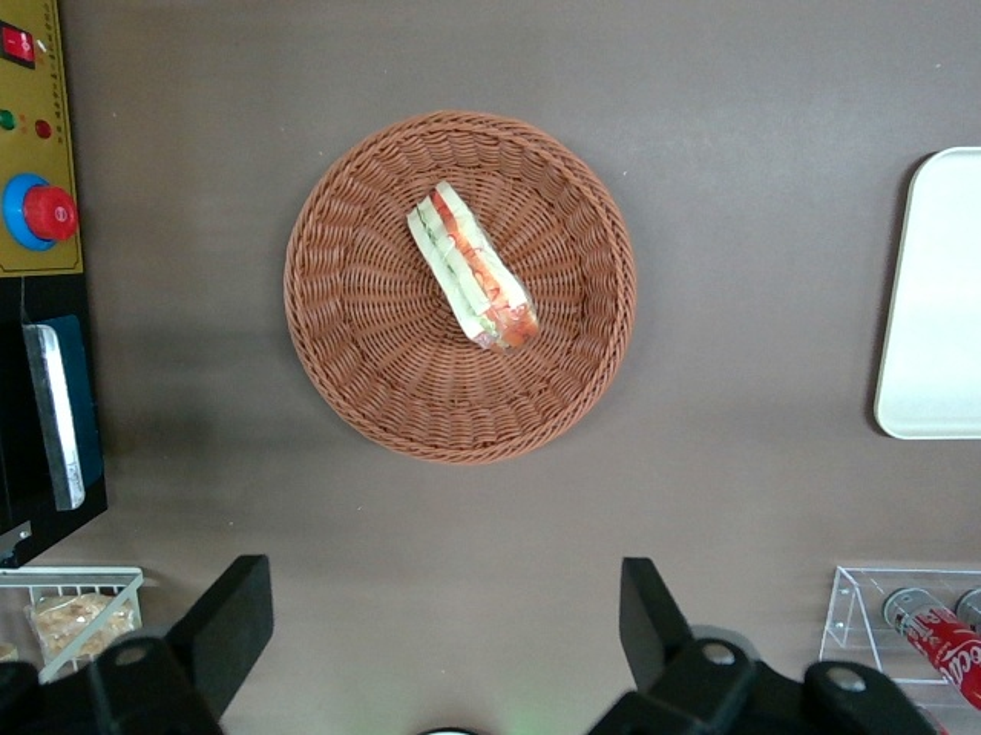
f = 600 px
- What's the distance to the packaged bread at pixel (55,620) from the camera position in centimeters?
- The packaged bread at pixel (55,620) lies at roughly 58.9 centimeters from the camera.
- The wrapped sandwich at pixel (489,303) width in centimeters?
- For the wrapped sandwich at pixel (489,303), the width is 4.7 centimeters.
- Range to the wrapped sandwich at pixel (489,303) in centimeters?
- From where the picture was taken, the wrapped sandwich at pixel (489,303) is about 42.4 centimeters away.
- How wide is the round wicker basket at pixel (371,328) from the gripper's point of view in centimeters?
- From the image, the width of the round wicker basket at pixel (371,328) is estimated at 29.2 centimeters.
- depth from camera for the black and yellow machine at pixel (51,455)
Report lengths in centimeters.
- The distance from the camera to the black and yellow machine at pixel (51,455) comes out to 46.1 centimeters.
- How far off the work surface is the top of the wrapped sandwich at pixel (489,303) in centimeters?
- Measured up from the work surface, the highest point of the wrapped sandwich at pixel (489,303) is at 13.2 centimeters.
